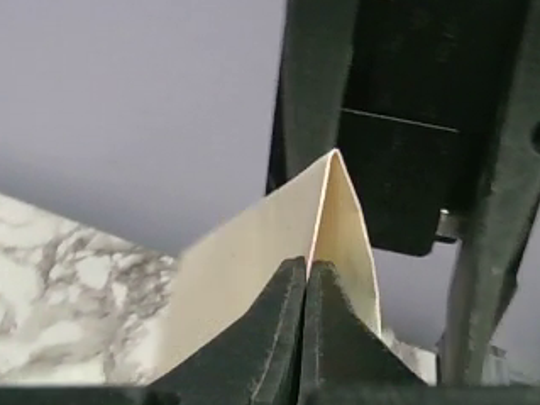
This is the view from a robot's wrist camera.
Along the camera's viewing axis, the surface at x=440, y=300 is 33.8 in out.
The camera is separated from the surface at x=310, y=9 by 7.3 in.
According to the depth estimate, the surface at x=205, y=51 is 29.3 in from the camera.
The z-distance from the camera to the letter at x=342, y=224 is 6.1 in.
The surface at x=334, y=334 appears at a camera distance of 3.9 in.
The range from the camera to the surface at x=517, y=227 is 6.8 in.
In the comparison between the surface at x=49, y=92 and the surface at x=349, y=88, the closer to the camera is the surface at x=349, y=88.
